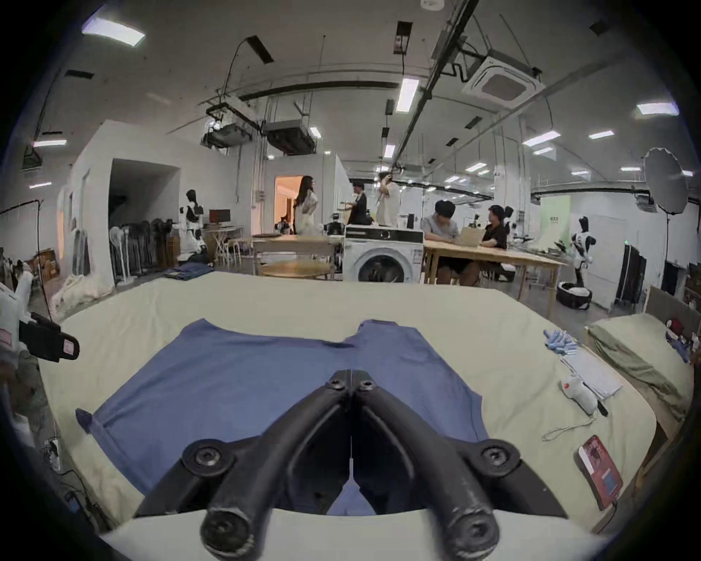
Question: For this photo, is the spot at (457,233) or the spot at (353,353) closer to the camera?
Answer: The spot at (353,353).

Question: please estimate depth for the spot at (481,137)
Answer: Approximately 4.89 meters.

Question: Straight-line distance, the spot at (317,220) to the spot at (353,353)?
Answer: Approximately 6.28 meters.

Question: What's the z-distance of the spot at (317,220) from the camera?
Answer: Approximately 6.29 meters.

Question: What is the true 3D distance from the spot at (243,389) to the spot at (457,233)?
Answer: Approximately 2.53 meters.

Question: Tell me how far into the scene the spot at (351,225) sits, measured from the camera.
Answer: Approximately 1.46 meters.

